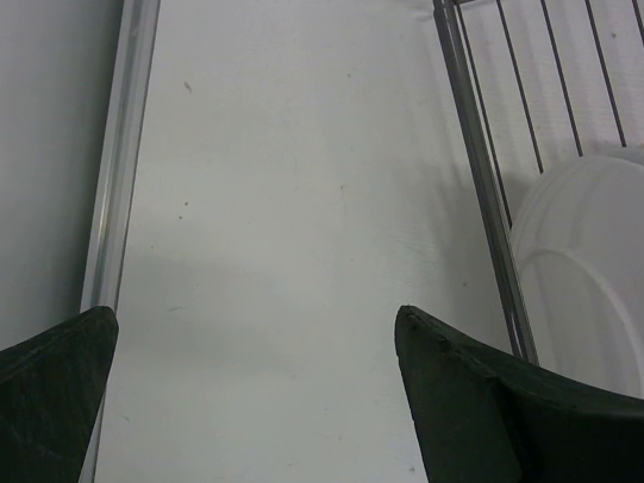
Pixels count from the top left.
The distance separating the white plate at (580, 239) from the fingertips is 7.5 in.
